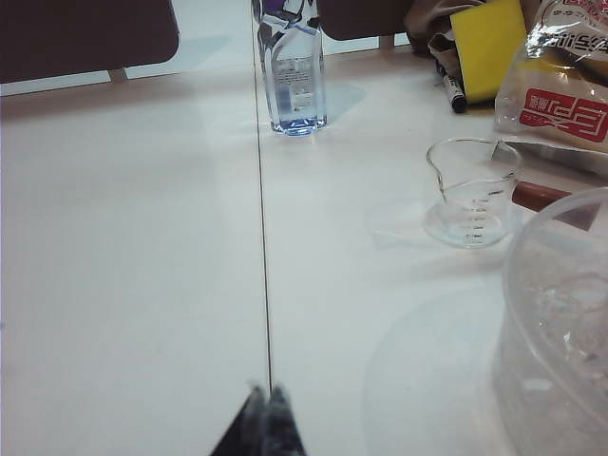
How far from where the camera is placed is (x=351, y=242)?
1.019ft

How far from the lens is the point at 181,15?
0.966 m

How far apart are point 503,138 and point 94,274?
1.122ft

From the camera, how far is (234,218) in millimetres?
346

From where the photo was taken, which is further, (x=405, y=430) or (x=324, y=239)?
(x=324, y=239)

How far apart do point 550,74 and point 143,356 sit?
35.4cm

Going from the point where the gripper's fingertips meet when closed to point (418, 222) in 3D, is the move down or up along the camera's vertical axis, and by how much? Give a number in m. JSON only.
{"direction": "up", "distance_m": 0.040}

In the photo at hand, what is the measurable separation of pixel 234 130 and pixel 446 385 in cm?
35.4

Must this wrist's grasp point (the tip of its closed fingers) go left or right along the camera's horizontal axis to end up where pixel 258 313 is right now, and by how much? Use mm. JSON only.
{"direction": "left", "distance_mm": 22}

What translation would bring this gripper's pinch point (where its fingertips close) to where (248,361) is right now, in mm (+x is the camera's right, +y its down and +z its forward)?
(-25, 37, 143)

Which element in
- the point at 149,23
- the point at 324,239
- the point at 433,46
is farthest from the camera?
the point at 149,23

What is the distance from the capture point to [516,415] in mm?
195

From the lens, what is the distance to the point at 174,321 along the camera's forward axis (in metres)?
0.266

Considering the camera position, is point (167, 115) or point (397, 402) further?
point (167, 115)

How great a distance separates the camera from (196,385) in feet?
0.755

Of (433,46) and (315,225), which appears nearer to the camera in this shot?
(315,225)

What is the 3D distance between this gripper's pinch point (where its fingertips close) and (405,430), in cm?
13.1

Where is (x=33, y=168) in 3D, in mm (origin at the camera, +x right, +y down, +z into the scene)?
(-283, -60, 446)

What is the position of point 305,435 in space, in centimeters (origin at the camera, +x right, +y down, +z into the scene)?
(-0.2, 9.8, 20.4)

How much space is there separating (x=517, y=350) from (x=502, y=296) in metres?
0.059

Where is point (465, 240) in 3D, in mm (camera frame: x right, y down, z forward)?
(109, 10, 300)

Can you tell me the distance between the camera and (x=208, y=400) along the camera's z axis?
0.729ft

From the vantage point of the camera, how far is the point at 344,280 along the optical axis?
0.281m

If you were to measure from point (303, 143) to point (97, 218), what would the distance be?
0.203 meters

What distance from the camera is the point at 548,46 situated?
350mm

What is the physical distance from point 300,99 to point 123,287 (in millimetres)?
249

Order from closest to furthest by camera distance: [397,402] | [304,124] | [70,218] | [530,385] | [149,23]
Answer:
[530,385], [397,402], [70,218], [304,124], [149,23]
